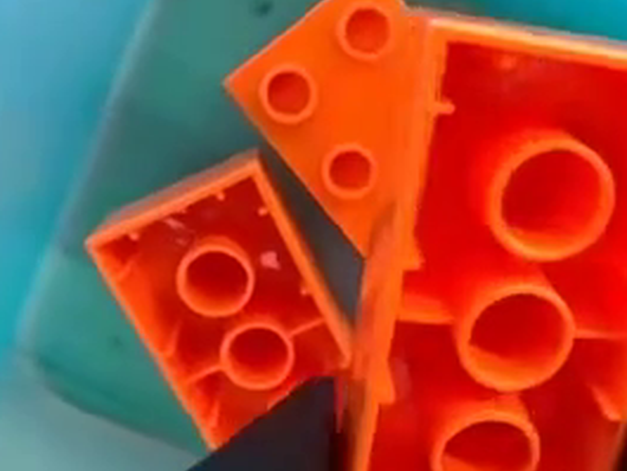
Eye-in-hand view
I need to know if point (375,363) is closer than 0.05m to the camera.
No

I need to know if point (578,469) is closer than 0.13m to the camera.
Yes

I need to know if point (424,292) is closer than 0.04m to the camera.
No

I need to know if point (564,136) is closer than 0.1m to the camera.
Yes

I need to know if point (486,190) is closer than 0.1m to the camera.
Yes

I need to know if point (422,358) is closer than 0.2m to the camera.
Yes

